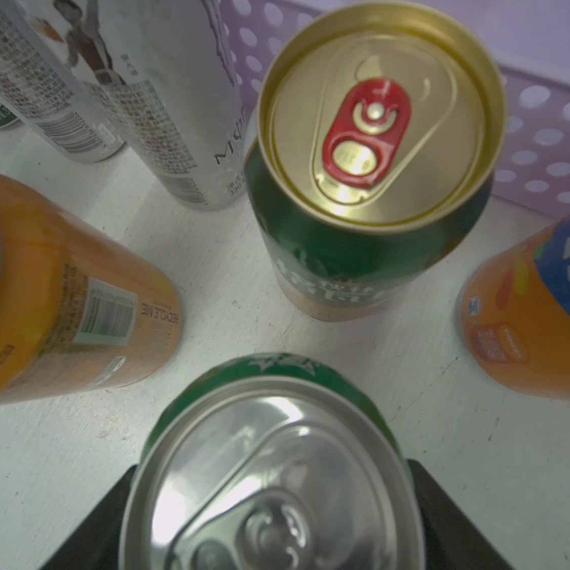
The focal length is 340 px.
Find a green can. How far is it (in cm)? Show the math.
Location: (267, 436)
Endpoints: (140, 461), (406, 461)
Span in pixels = 406 − 140 = 266 px
Physical span ≈ 5.3 cm
Distance = focal length × physical span ÷ span in pixels = 340 × 5.3 ÷ 266 = 6.8 cm
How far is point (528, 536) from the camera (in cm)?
15.5
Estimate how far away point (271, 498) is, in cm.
6.4
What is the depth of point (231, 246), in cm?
19.4
